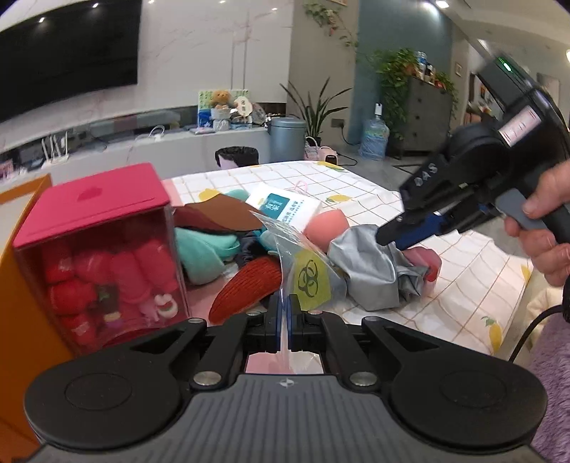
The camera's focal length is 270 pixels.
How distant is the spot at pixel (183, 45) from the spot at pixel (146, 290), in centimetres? 184.5 cm.
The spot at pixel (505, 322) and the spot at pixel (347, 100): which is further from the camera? The spot at pixel (347, 100).
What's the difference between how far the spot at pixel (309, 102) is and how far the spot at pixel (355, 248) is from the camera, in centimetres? 176.5 cm.
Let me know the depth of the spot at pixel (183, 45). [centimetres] 133.6 cm.
